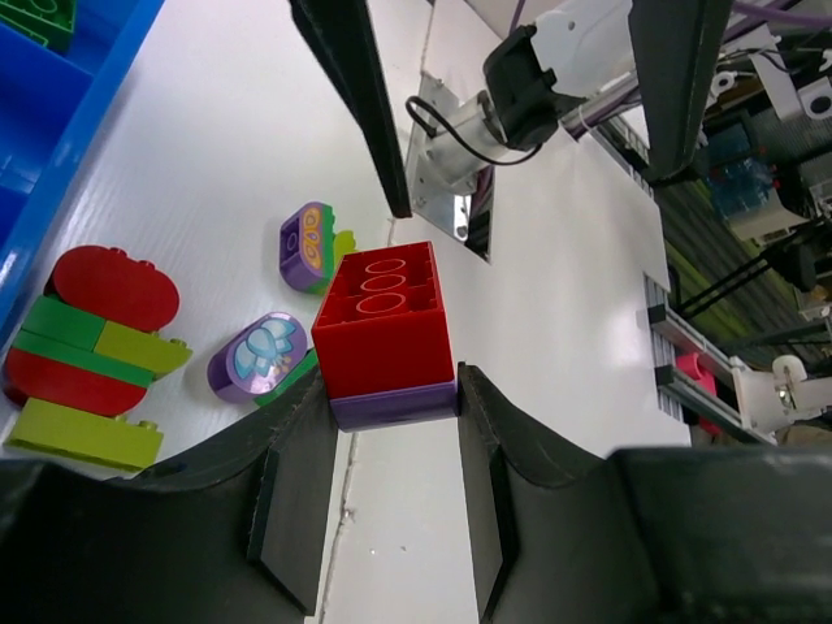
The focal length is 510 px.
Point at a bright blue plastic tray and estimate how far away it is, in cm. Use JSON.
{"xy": [56, 98], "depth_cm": 27.9}
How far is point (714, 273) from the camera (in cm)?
369.2
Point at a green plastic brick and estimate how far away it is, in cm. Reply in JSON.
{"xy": [53, 319], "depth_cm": 25.1}
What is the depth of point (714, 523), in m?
0.03
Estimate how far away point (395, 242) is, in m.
0.48
